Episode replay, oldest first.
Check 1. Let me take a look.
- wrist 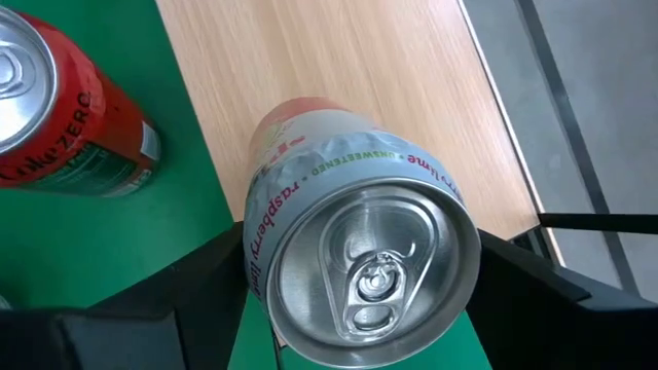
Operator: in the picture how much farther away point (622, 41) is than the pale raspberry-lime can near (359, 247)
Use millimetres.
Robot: 1322mm behind.
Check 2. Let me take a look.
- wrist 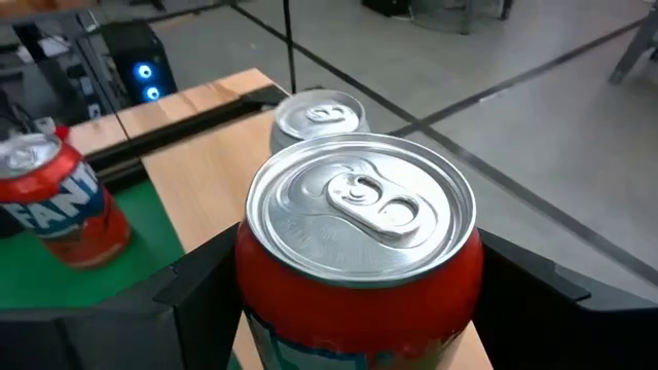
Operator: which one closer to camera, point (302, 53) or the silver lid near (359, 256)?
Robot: The silver lid near (359, 256) is closer to the camera.
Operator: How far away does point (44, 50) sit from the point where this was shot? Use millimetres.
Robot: Close to 2126mm.
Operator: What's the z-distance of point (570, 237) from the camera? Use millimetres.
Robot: 1279mm or so.
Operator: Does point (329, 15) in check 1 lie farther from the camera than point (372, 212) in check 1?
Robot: Yes
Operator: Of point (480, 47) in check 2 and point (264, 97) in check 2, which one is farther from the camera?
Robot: I'd go with point (480, 47) in check 2.
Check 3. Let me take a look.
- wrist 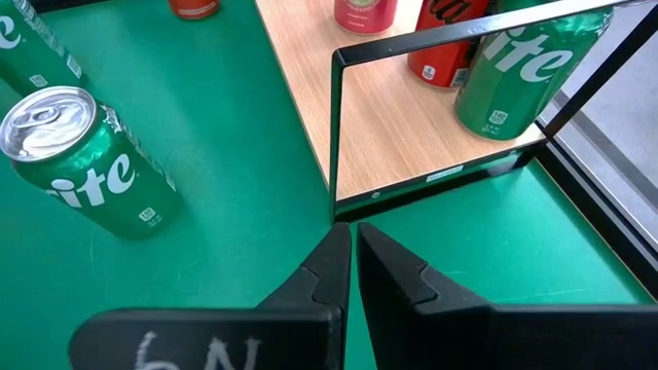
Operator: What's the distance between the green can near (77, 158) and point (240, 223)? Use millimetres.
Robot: It comes to 133mm.
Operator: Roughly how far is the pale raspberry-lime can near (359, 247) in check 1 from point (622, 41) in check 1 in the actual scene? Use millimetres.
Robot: I get 1914mm.
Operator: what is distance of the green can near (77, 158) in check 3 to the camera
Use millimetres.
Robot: Somewhere near 193mm.
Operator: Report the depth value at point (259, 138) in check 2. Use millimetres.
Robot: Roughly 388mm.
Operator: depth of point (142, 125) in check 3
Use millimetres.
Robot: 349mm.
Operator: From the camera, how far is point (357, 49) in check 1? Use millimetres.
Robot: It's 217mm away.
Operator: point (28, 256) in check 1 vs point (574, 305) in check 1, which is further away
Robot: Point (28, 256) in check 1.
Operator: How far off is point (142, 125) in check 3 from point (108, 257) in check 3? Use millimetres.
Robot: They're about 141mm apart.
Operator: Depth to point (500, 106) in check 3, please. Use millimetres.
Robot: Depth: 246mm.
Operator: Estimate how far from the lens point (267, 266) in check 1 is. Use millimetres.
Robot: I'd say 74mm.
